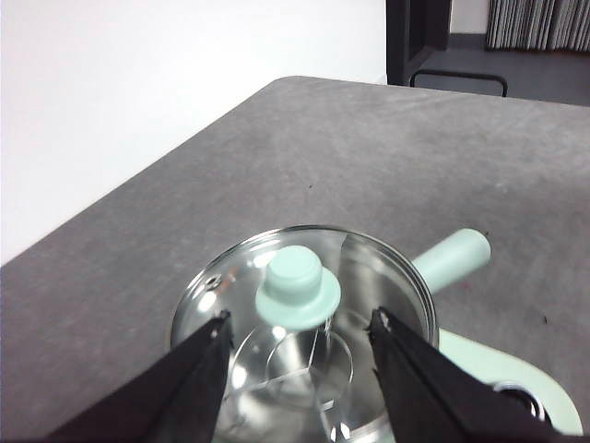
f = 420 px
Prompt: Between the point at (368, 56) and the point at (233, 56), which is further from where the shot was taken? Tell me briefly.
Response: The point at (368, 56) sits farther back.

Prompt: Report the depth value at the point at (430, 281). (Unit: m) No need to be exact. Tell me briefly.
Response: 0.31 meters or so.

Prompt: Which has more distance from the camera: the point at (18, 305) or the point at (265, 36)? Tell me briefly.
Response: The point at (265, 36) is further.

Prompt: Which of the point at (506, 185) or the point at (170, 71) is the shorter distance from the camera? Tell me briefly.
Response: That's the point at (506, 185).

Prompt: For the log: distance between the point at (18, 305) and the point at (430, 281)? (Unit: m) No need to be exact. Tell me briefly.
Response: About 0.46 meters, straight-line.

